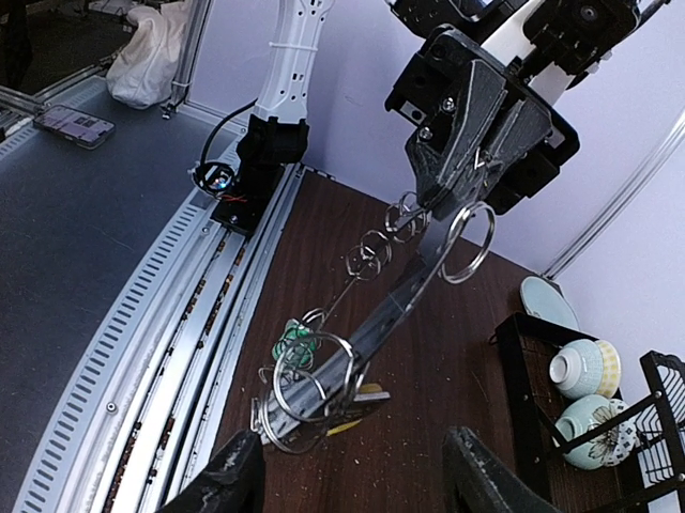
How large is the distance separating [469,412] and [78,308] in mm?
519

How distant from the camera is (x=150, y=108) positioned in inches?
24.46

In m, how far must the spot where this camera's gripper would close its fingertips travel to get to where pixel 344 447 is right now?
0.314

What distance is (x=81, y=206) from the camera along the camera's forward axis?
41.0 cm

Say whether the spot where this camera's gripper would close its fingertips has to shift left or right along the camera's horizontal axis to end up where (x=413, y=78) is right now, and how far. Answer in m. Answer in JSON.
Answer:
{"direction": "right", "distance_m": 0.034}

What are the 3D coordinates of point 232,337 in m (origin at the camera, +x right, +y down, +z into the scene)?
(-0.133, 0.098, 0.402)

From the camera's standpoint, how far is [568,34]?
11.6 cm

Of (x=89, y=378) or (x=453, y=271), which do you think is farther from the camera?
(x=453, y=271)

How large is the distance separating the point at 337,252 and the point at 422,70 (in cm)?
42.0

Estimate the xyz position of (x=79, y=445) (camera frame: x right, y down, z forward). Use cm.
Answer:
(-24.9, 17.9, 24.1)

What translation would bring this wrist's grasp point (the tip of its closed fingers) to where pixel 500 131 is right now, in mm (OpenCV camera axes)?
(63, -105, 45)

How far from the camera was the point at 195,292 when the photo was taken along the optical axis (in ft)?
1.373

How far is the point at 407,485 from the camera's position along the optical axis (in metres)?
0.353

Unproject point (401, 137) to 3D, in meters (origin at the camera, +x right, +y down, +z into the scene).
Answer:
(0.111, -0.234, 0.703)

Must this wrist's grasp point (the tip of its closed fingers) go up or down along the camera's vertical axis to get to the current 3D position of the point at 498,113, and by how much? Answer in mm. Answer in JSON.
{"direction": "up", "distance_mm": 115}

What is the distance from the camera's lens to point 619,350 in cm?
60.1

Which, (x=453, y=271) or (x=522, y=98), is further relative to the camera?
(x=453, y=271)

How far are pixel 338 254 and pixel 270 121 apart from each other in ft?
0.761

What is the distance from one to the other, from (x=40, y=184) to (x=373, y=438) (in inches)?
22.69

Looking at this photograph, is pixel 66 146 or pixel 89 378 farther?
pixel 66 146

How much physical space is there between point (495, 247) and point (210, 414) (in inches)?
30.14

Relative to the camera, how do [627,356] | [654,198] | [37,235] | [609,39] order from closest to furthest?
[609,39] < [37,235] < [627,356] < [654,198]

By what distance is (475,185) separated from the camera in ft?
0.407

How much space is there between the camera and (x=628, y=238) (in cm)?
67.4

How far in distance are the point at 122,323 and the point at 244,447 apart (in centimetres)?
34.4

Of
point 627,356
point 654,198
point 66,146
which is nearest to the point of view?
point 66,146

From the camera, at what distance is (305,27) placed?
0.397 m
